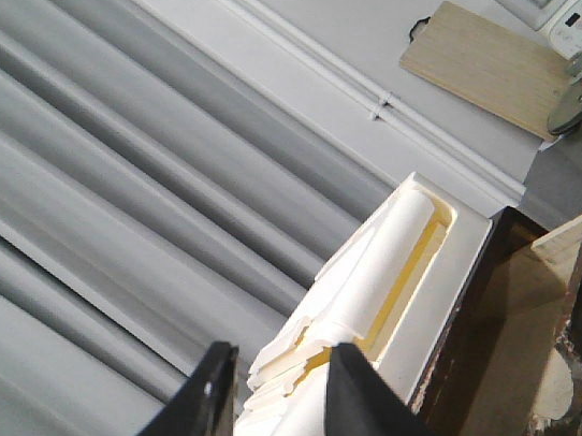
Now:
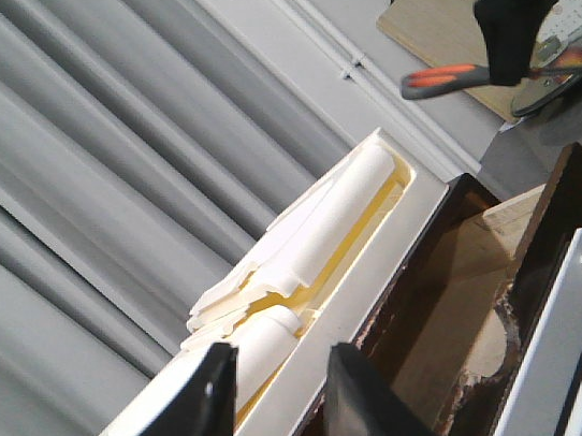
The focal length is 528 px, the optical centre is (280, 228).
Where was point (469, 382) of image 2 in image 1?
[539, 427]
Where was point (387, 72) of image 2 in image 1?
[415, 108]
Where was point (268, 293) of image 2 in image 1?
[324, 348]
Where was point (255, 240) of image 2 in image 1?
[304, 288]
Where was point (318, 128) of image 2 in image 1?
[354, 170]
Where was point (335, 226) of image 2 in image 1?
[382, 274]
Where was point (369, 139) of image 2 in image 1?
[405, 184]
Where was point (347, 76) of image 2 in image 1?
[376, 117]
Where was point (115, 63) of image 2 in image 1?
[155, 135]
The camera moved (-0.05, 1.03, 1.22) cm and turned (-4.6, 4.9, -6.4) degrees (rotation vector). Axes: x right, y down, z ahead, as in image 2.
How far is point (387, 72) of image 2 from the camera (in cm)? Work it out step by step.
Match in image 1: (415, 108)
Lens distortion: small
Without the rotation = (415, 108) rotated by (4.6, -4.9, 6.4) degrees = (385, 79)
Disparity in y = 79 - 72 = 7 px, too small to triangulate
Estimated depth ≈ 117.5 cm
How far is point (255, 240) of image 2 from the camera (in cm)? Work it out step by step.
Match in image 1: (304, 288)
Lens distortion: small
Without the rotation = (304, 288) rotated by (4.6, -4.9, 6.4) degrees = (254, 245)
Disparity in y = 245 - 240 = 5 px, too small to triangulate
Estimated depth ≈ 92.2 cm
